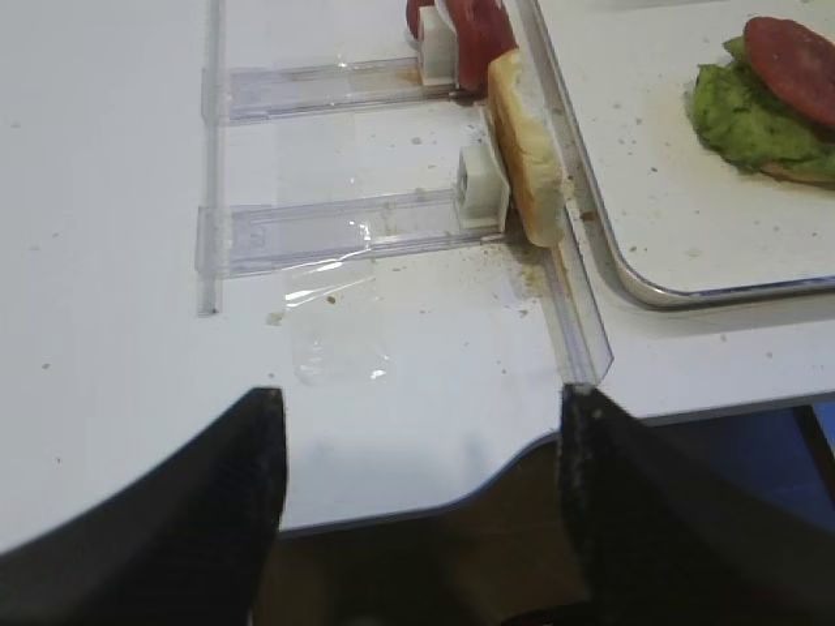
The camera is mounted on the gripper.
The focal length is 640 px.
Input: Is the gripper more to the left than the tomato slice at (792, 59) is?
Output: yep
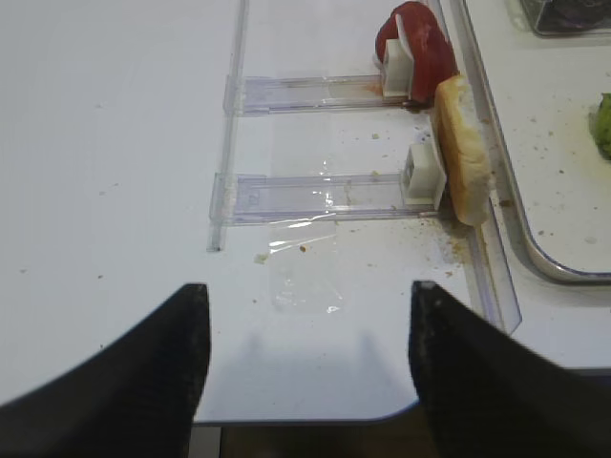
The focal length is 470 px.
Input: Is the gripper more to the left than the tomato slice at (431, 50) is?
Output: yep
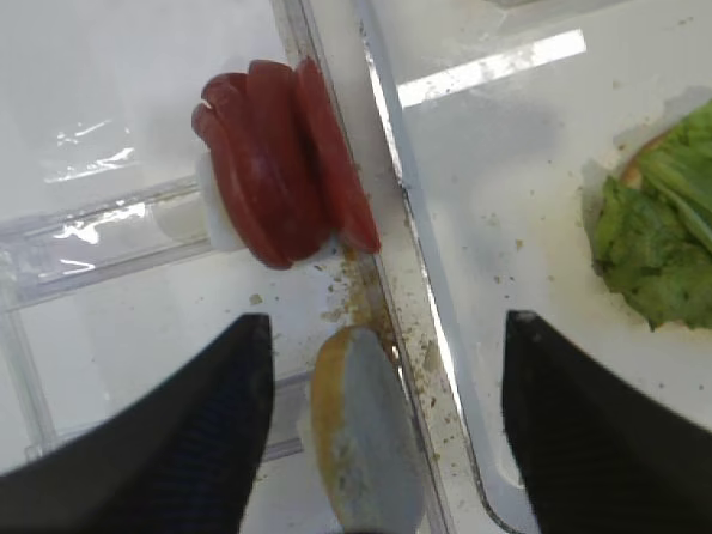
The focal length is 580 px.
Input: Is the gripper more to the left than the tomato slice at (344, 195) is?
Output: nope
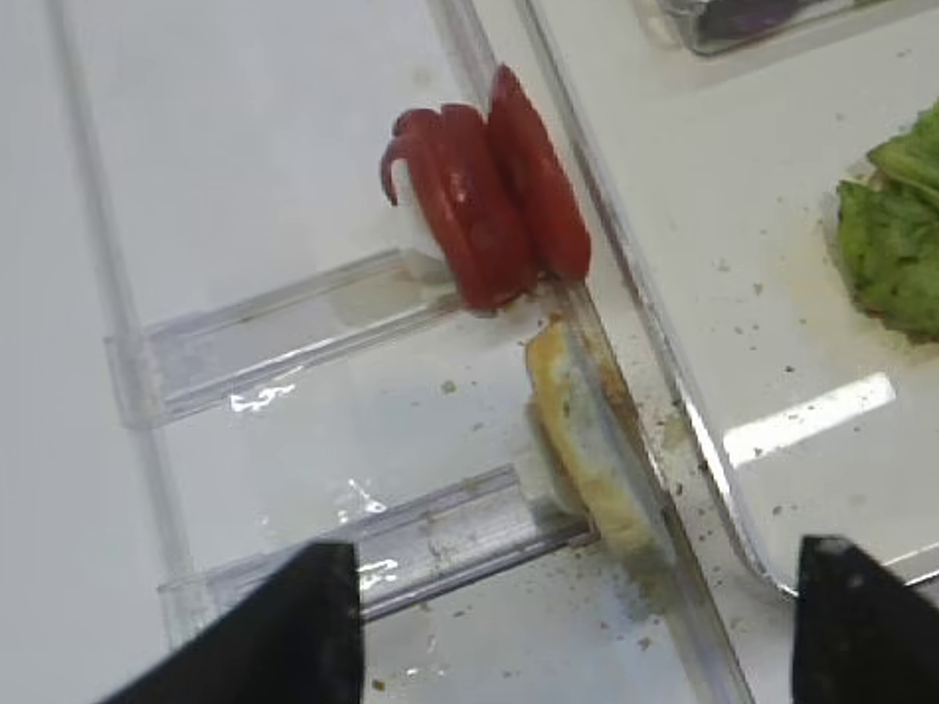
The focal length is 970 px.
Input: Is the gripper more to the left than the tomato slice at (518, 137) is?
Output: nope
